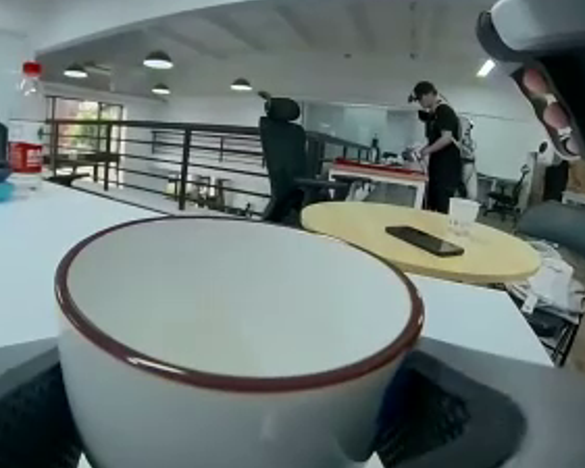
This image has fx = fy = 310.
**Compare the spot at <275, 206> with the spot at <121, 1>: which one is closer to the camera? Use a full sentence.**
From the camera's viewpoint, the closer of the spot at <275, 206> and the spot at <121, 1> is the spot at <275, 206>.

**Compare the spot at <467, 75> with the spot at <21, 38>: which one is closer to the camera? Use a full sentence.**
From the camera's viewpoint, the closer of the spot at <467, 75> and the spot at <21, 38> is the spot at <21, 38>.

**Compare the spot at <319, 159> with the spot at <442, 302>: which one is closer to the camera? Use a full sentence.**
From the camera's viewpoint, the closer of the spot at <319, 159> and the spot at <442, 302> is the spot at <442, 302>.

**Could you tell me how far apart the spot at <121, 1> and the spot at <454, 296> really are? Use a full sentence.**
Measured in 3D, the distance from the spot at <121, 1> to the spot at <454, 296> is 4.38 m.

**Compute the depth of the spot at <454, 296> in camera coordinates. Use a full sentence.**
The distance between the lens and the spot at <454, 296> is 0.31 m.

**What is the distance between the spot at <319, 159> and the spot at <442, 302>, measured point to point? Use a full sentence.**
Taking depth into account, the spot at <319, 159> and the spot at <442, 302> are 2.37 m apart.

